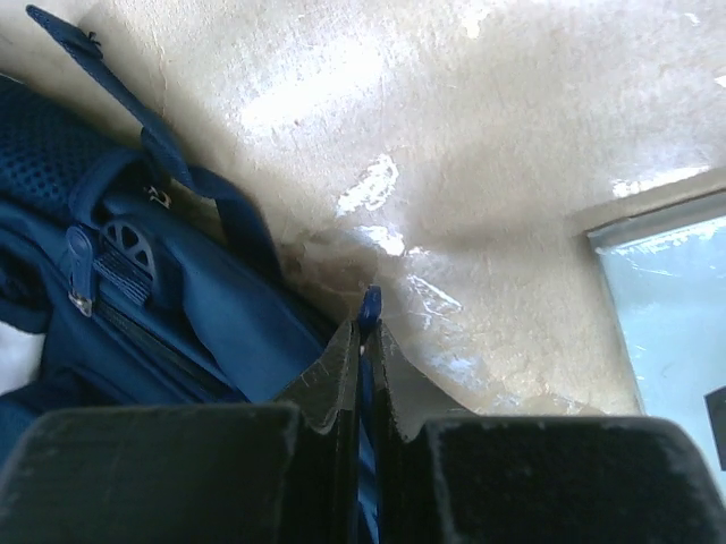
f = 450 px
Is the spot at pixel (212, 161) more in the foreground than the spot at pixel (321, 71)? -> no
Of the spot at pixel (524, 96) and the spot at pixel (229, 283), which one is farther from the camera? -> the spot at pixel (229, 283)
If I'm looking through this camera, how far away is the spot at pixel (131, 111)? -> about 17.4 centimetres
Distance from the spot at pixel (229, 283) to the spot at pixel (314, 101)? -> about 7.5 centimetres
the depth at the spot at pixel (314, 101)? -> about 16.4 centimetres
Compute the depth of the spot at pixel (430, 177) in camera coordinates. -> about 16.5 centimetres
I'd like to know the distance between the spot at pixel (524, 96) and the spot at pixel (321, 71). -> about 7.1 centimetres
